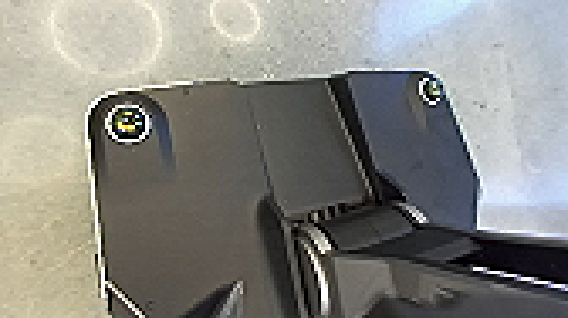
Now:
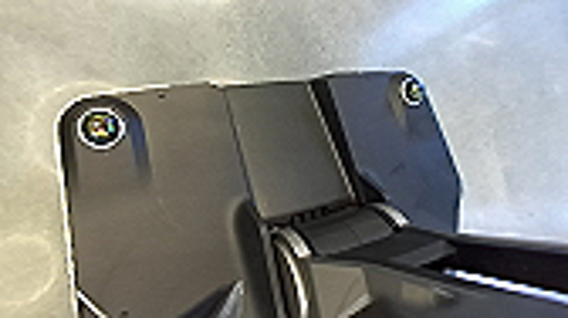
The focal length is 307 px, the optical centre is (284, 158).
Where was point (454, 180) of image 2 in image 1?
[471, 178]
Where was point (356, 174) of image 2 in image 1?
[373, 169]
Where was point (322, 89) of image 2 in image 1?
[342, 88]
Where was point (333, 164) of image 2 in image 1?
[350, 158]
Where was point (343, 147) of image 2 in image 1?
[359, 141]
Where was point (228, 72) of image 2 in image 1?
[249, 69]
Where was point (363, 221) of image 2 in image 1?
[383, 218]
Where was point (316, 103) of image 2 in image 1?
[334, 100]
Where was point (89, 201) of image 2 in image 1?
[118, 194]
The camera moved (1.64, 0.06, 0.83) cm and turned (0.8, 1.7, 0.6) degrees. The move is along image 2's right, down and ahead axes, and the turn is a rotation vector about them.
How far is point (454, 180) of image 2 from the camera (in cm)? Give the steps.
Same point in image 1: (471, 178)
Lens distortion: small
Corrected for the turn = (471, 178) rotated by (-0.8, -1.7, -0.6) degrees = (459, 180)
Parallax in x = 459 - 454 = 5 px, too small to triangulate
Depth ≈ 60.1 cm
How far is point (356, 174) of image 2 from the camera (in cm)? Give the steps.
Same point in image 1: (373, 169)
Lens distortion: small
Corrected for the turn = (373, 169) rotated by (-0.8, -1.7, -0.6) degrees = (363, 172)
Parallax in x = 363 - 356 = 7 px, too small to triangulate
Depth ≈ 52.9 cm
